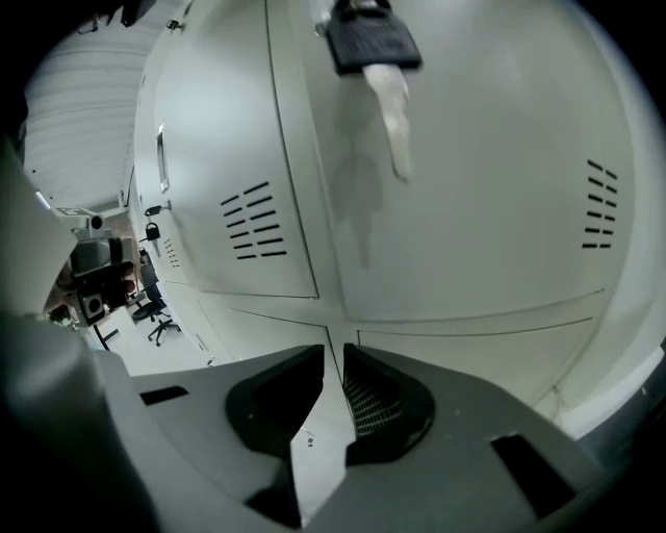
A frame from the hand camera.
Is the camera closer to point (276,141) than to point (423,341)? yes
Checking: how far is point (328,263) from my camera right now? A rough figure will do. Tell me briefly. 111 mm.
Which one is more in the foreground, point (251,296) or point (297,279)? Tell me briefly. Point (297,279), I think.
